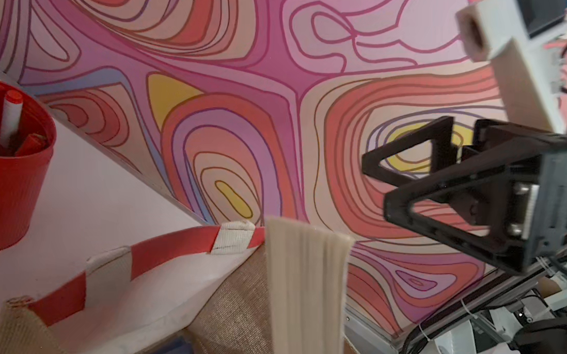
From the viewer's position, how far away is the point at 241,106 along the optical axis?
0.605 meters

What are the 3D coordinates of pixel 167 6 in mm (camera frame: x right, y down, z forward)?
(-172, -237, 561)

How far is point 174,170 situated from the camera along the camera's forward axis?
69.5cm

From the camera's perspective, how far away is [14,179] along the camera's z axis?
367mm

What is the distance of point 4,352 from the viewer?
21.1 cm

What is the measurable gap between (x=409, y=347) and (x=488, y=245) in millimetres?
669

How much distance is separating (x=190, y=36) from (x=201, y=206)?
0.302 m

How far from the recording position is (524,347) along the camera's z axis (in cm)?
36.0

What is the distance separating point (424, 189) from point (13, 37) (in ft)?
2.436

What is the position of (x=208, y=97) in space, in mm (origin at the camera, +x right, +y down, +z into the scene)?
(-124, -122, 610)

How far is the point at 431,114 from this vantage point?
0.543m

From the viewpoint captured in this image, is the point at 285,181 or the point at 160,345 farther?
the point at 285,181

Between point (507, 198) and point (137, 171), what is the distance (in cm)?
67.7

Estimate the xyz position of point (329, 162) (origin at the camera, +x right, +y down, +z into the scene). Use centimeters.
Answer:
(8.2, -2.2, 61.4)

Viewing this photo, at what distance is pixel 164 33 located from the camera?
22.80 inches

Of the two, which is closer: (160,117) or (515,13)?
(515,13)

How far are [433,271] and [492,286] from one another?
0.114 m

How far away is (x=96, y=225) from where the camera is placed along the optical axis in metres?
0.528

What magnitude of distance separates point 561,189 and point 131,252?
10.84 inches

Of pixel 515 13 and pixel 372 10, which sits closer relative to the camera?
pixel 515 13

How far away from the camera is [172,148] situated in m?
0.675

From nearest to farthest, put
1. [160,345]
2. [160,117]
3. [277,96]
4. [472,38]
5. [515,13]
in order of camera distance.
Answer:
[515,13] < [472,38] < [160,345] < [277,96] < [160,117]

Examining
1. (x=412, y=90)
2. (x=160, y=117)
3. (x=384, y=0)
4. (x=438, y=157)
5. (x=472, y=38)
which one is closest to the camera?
(x=472, y=38)
